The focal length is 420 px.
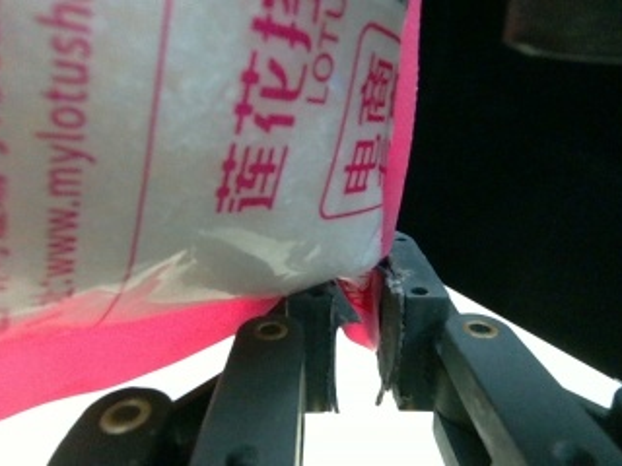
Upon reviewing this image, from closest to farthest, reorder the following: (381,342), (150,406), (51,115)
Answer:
(51,115) < (150,406) < (381,342)

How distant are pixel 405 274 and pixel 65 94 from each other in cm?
6.6

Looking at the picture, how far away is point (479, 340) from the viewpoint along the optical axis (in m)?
0.07

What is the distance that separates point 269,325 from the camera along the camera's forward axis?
74 mm

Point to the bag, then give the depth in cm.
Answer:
[146, 146], 4.3 cm

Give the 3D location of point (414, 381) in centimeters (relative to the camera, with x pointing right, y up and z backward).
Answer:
(2.0, -2.8, -8.0)

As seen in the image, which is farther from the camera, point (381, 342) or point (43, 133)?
point (381, 342)

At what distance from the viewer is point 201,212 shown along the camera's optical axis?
0.05 meters

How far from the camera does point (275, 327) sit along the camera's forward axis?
0.07m

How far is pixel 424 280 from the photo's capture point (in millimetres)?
82

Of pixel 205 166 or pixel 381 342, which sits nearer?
pixel 205 166

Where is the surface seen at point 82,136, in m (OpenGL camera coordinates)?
(-0.021, 0.009, -0.039)

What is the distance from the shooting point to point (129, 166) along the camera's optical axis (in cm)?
4.4

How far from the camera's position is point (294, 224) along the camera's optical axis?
6.7cm

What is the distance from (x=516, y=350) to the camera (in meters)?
0.07

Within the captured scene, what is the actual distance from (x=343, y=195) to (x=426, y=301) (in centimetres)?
2.5
